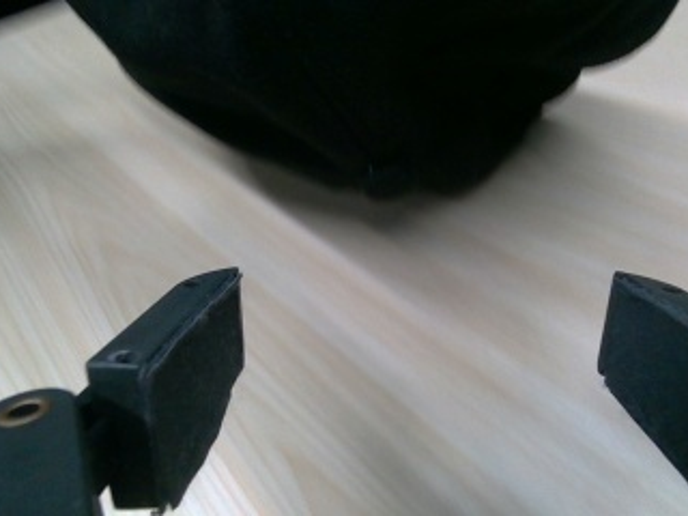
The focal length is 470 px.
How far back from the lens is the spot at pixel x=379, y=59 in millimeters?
150 millimeters
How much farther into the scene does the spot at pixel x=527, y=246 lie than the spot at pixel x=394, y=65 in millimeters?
46 millimeters
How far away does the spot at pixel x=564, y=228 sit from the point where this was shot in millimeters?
202 millimeters
